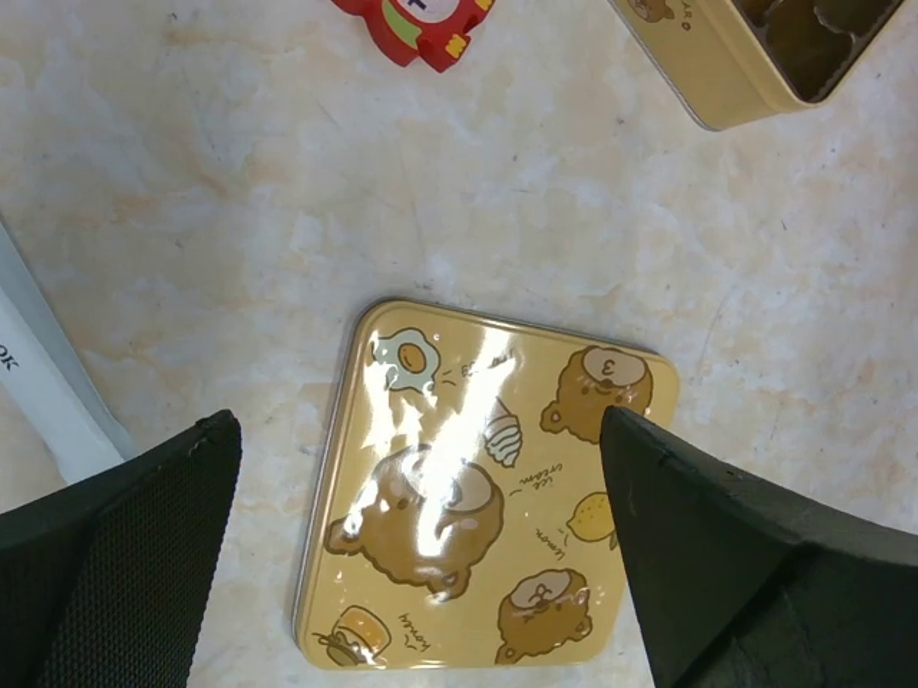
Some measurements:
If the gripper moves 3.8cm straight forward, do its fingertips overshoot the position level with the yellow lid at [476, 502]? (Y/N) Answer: N.
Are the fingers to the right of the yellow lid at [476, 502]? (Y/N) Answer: N.
